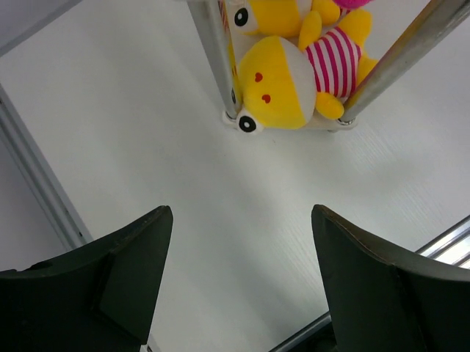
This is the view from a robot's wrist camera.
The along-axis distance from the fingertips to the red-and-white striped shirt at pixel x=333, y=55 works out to 25.9 centimetres.
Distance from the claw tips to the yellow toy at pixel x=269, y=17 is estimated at 32.7 centimetres.
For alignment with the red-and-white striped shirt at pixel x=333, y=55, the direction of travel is right.
